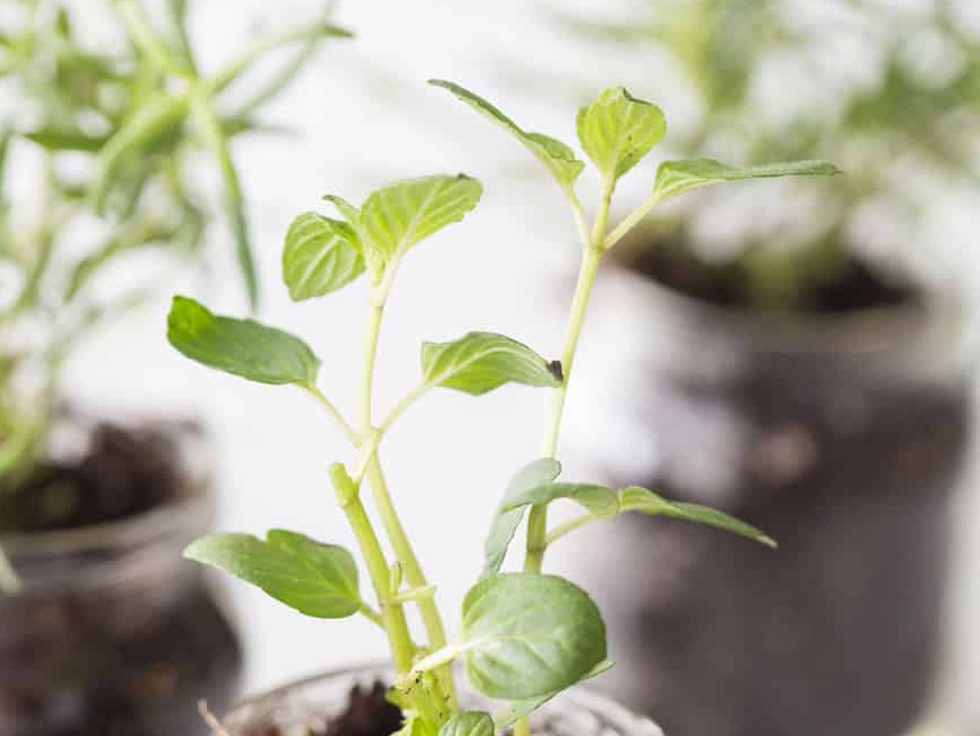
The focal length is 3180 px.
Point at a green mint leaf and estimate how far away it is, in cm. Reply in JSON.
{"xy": [716, 173], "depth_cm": 34.2}
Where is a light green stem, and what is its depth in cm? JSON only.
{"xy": [539, 512], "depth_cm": 36.3}
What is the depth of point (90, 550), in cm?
44.8
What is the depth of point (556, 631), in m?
0.342
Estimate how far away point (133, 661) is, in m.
0.456
